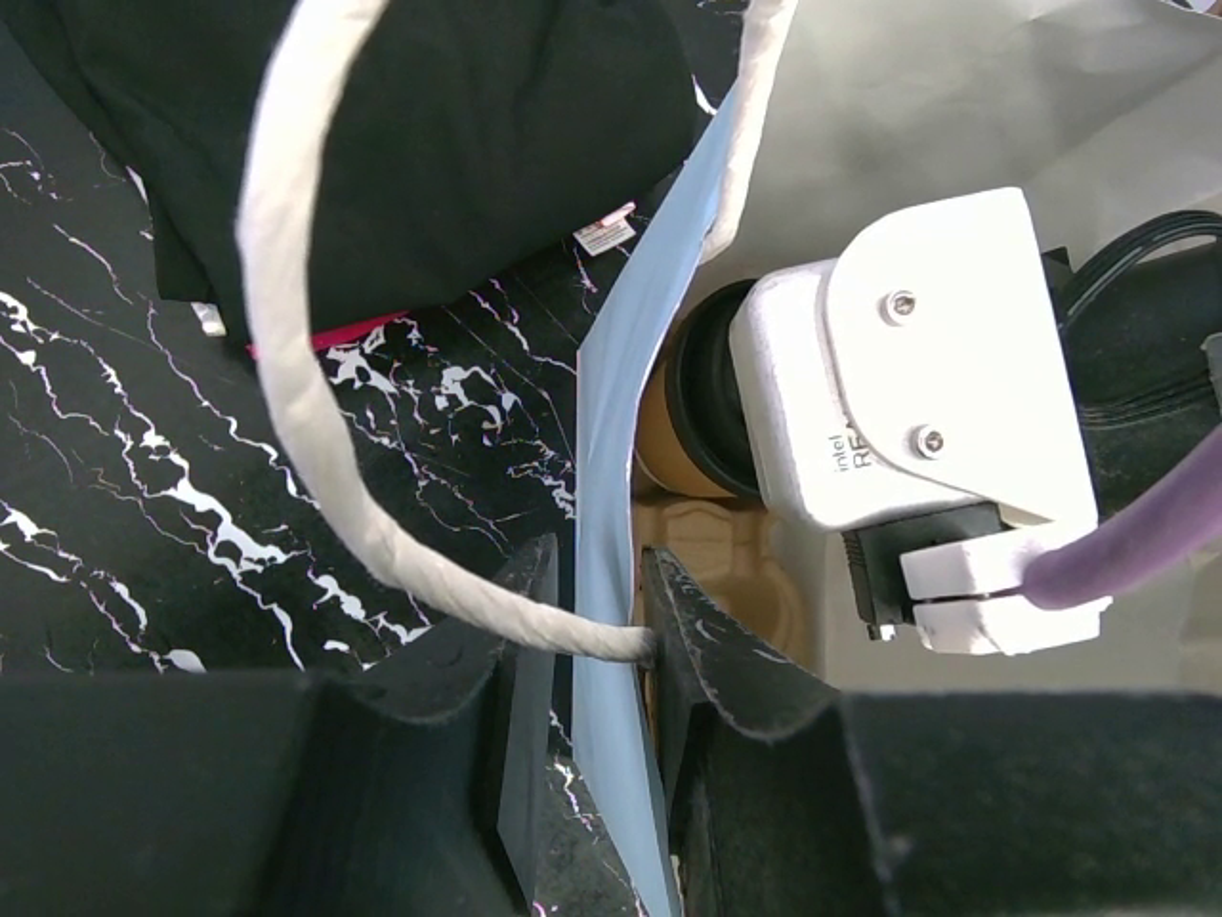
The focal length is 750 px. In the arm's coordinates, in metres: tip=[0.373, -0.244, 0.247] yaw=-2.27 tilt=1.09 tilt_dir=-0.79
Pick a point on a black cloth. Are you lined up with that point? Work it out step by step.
Black cloth: at (440, 134)
Where the gripper would land, going straight down: (604, 562)
Gap right in the picture ≈ -0.053 m
Gap up in the picture ≈ 0.213 m
Picture right, in the arm's axes = (cos(yaw), sin(yaw)) = (cos(-2.27), sin(-2.27)) = (-0.644, -0.765)
Picture up, in the arm's axes = (-sin(yaw), cos(yaw)) = (0.765, -0.644)
Move = gap right × picture right + gap up × picture up = -0.053 × (-0.644, -0.765) + 0.213 × (0.765, -0.644) = (0.197, -0.097) m
Target = tip + move = (0.373, -0.244) + (0.197, -0.097) = (0.570, -0.341) m
Distance to move = √(0.197² + (-0.097)²) = 0.220 m
Lined up (within 0.02 m)? 0.220 ≥ 0.02, so no
